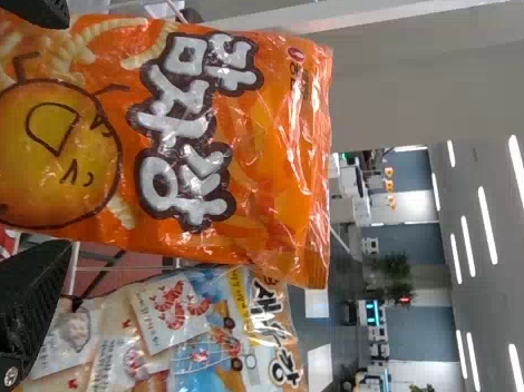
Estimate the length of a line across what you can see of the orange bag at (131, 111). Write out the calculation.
True size ≈ 13.7 cm
Edges: (117, 246), (141, 18)
Size in pixels = √((141 - 117)² + (246 - 18)²) = 229 px
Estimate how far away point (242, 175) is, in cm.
23.2
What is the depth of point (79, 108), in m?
0.231
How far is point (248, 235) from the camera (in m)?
0.229
